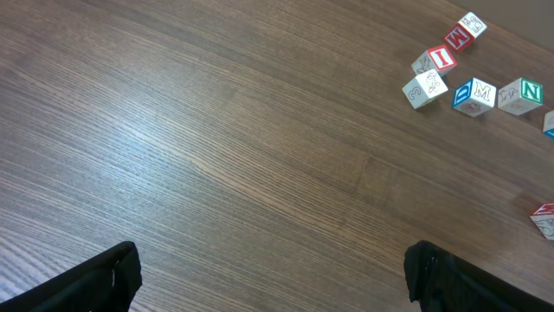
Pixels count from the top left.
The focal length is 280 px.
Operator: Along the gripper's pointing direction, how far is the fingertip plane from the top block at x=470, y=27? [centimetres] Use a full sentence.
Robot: Counting only the direction the gripper points, the top block at x=470, y=27 is ahead of the jaw tips by 31.5 cm.
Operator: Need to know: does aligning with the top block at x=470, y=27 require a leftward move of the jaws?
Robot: No.
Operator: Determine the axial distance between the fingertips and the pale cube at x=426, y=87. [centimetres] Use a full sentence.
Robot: The gripper's remaining advance to be level with the pale cube at x=426, y=87 is 24.5 cm.
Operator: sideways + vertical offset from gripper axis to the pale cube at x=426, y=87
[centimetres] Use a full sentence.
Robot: The alignment correction needed for the pale cube at x=426, y=87 in the gripper frame is 16.6 cm to the right and 0.5 cm up.
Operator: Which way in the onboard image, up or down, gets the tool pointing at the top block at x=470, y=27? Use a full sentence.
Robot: To aim directly at the top block at x=470, y=27, the end effector must shift, in its own camera frame, up.
